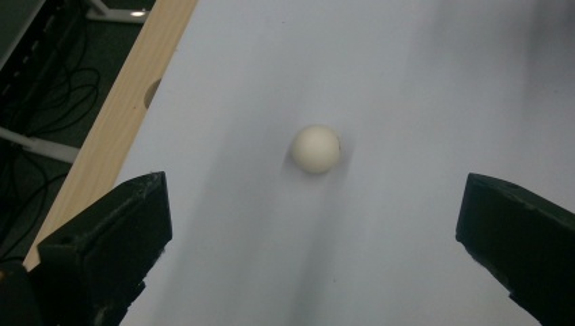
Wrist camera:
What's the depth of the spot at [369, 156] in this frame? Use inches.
That's 10.0in.
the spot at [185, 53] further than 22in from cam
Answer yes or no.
No
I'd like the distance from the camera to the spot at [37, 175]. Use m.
I'd estimate 1.267m.
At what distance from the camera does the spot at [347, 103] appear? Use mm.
Close to 277mm.
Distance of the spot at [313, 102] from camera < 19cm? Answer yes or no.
No
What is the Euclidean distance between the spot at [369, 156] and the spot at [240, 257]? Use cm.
Roughly 14.1cm.
